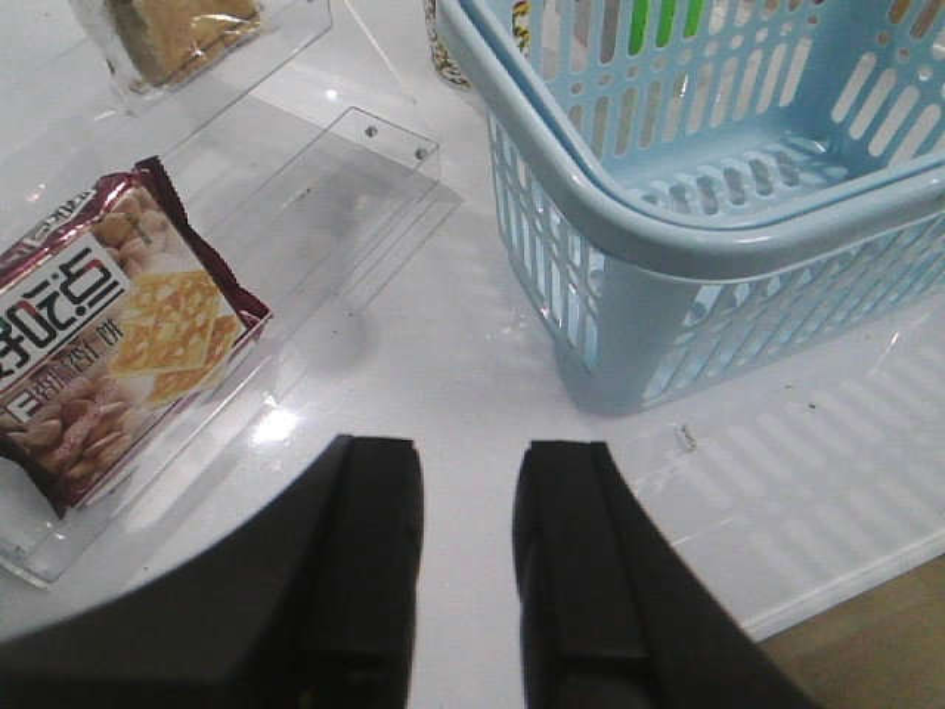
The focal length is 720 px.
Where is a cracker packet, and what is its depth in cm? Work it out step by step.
Position in the image: (126, 318)
Edges: (23, 238), (167, 415)
Size in pixels = √((167 − 23)² + (415 − 238)²) = 228 px
Physical size ≈ 11.4 cm
Depth = focal length × physical size ÷ size in pixels = 720 × 11.4 ÷ 228 = 36.0 cm
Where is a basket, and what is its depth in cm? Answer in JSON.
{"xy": [719, 170], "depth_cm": 51.6}
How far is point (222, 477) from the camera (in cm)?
39.4
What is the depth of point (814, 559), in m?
0.367
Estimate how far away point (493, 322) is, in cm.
45.2
